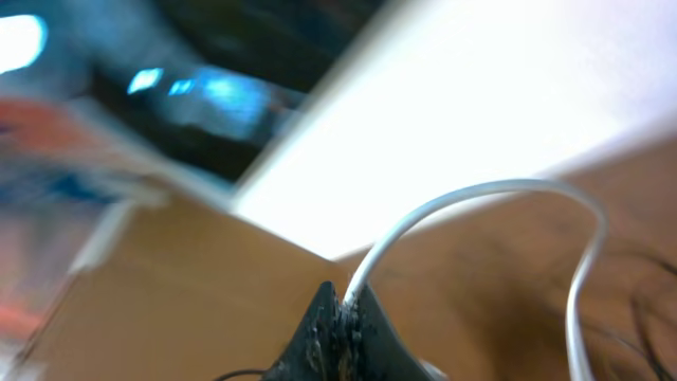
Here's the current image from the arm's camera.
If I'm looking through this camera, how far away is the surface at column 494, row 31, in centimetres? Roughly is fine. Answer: 42 centimetres
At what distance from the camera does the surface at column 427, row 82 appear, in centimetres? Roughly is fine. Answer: 50 centimetres
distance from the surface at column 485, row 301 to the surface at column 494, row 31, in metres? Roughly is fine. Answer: 0.41 metres
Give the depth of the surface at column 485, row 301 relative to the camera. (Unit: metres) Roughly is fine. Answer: 0.57 metres
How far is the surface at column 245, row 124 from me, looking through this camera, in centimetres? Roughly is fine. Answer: 75 centimetres
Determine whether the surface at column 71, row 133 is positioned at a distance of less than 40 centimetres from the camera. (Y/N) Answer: N
